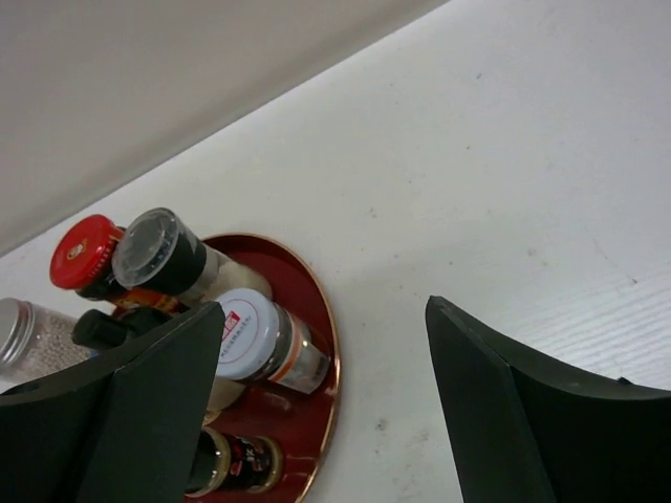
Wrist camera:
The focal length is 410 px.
Between the spot at pixel [590, 103] and the white-capped bottle at [246, 333], the one more in the foreground is the white-capped bottle at [246, 333].
From the viewpoint, the spot at pixel [89, 38] is farther than the spot at pixel [93, 241] by approximately 14.4 cm.
Of the spot at pixel [216, 170] and the spot at pixel [114, 384], the one farther from the camera is the spot at pixel [216, 170].
